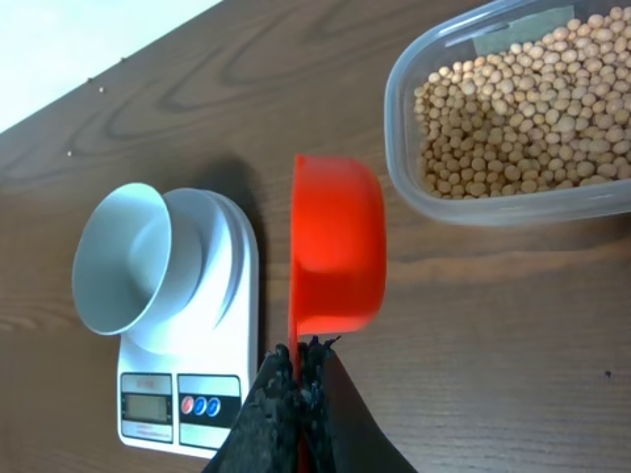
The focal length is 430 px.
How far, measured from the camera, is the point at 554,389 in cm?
23.7

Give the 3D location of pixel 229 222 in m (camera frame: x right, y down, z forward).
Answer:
(-0.069, -0.011, 0.336)

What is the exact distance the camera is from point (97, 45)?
52.7 centimetres

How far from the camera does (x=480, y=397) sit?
253 millimetres

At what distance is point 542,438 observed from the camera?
0.234 meters

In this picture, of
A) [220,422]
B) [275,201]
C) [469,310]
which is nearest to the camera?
[469,310]

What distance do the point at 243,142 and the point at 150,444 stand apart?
0.278 m

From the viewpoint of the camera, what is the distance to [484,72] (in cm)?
24.6

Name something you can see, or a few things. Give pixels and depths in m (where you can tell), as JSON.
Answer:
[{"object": "container", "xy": [530, 204], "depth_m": 0.198}, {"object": "red scoop", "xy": [335, 243]}, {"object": "beans", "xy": [569, 105], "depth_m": 0.222}]

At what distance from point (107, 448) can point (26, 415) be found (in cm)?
15.6

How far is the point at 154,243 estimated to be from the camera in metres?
0.366

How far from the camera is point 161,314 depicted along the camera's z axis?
0.308 m

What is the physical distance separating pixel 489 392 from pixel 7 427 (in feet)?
1.778

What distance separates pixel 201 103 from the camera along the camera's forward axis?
0.447 metres

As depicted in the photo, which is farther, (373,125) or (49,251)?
(49,251)

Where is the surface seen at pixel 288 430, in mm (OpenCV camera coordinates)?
(-4, 30, 66)

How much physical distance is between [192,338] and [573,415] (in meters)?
0.254
